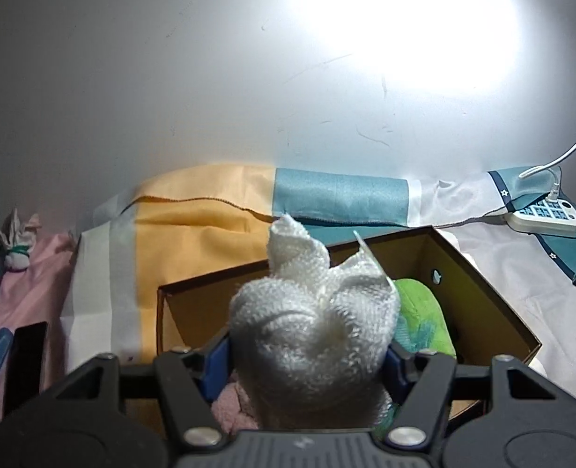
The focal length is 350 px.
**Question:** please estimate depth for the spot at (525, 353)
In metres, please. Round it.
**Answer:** It's 0.26 metres away.

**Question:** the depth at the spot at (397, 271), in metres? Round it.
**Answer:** About 0.43 metres from the camera.

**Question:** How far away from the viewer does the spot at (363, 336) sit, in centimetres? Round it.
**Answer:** That's 11 centimetres.

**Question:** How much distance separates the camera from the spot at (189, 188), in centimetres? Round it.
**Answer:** Roughly 52 centimetres.

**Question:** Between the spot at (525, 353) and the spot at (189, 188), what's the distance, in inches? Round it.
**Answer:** About 19 inches, straight-line.

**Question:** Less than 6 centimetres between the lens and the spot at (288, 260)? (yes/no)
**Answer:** No.

